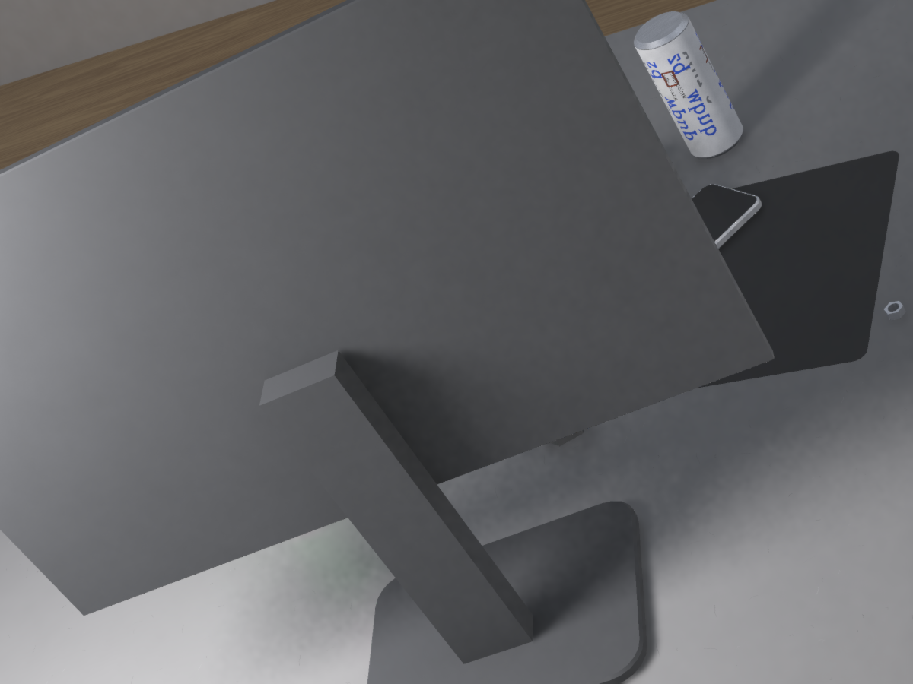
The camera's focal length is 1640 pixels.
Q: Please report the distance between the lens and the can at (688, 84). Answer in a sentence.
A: It's roughly 146.2 centimeters from the lens.
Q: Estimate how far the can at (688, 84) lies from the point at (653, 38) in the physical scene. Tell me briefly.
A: Straight line: 5.3 centimeters.
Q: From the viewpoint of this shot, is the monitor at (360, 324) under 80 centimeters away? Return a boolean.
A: false
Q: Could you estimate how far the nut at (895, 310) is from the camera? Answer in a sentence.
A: It's about 123.4 centimeters away.
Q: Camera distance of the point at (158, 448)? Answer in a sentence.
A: Its depth is about 108.9 centimeters.
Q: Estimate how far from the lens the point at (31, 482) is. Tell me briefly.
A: Maybe 111.3 centimeters.
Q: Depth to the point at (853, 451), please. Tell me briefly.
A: Around 114.8 centimeters.
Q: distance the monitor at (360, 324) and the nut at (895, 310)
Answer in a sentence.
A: I get 44.5 centimeters.
